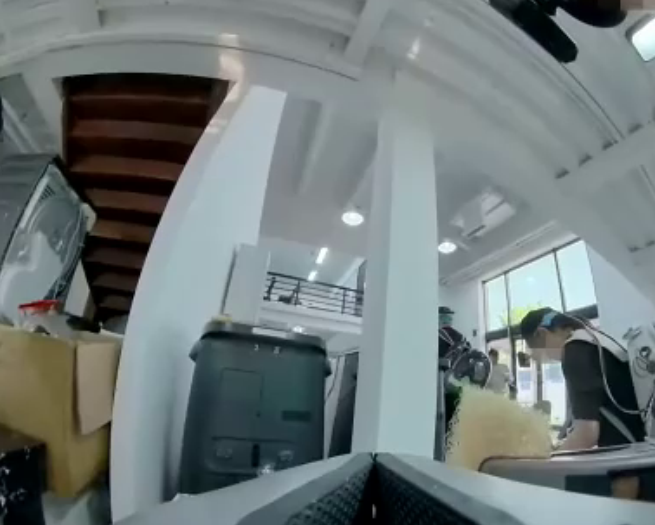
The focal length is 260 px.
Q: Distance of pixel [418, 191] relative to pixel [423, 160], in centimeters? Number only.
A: 24
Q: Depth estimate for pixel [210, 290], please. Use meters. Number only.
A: 1.72
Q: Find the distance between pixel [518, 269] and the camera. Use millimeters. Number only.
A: 5274
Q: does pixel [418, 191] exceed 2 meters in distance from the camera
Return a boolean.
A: False
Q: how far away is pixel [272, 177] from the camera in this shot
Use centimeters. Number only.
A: 439
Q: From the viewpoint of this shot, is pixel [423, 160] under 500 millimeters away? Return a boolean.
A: False
